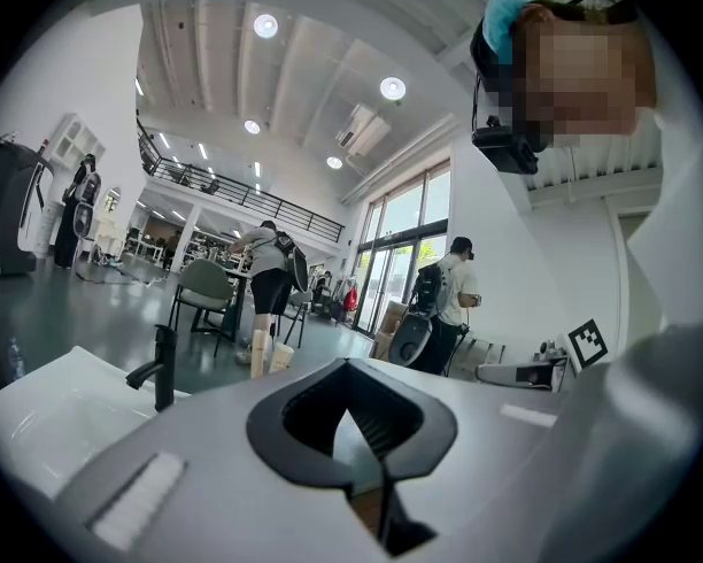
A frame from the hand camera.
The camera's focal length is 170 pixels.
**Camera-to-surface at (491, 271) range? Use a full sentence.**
From the lens, the surface at (491, 271) is about 198 centimetres away.

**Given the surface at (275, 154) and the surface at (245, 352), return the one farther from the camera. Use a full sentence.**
Between the surface at (275, 154) and the surface at (245, 352), the more distant from the lens is the surface at (275, 154).

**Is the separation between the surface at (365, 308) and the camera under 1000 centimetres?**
Yes.

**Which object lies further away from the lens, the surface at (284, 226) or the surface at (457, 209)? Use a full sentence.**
As for the surface at (284, 226) and the surface at (457, 209), the farther away is the surface at (284, 226).

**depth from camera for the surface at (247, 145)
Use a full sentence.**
The z-distance from the camera to the surface at (247, 145) is 487 centimetres.

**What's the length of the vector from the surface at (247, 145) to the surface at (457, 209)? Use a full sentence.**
The distance from the surface at (247, 145) to the surface at (457, 209) is 736 centimetres.

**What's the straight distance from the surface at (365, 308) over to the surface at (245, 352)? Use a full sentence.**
distance from the surface at (365, 308) to the surface at (245, 352) is roughly 353 centimetres

